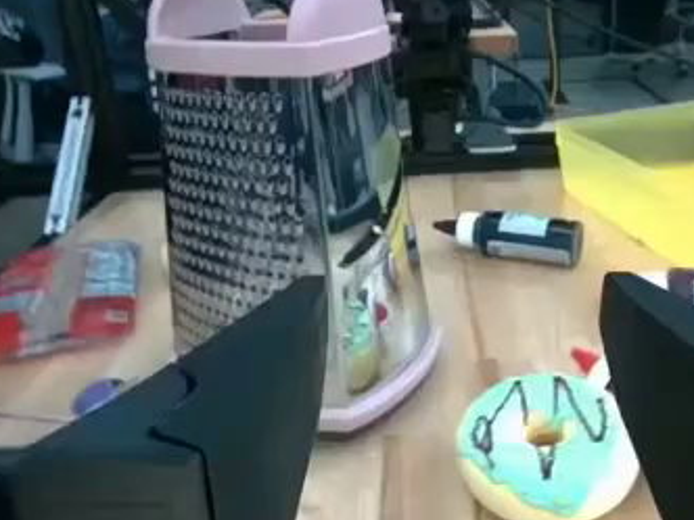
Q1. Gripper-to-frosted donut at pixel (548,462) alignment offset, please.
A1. Right 1.8 inches and down 6.1 inches

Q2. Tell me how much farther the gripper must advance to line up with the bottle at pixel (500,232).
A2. 15.4 inches

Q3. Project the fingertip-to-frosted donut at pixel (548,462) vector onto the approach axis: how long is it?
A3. 5.4 inches

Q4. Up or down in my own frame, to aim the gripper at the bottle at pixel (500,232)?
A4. Down

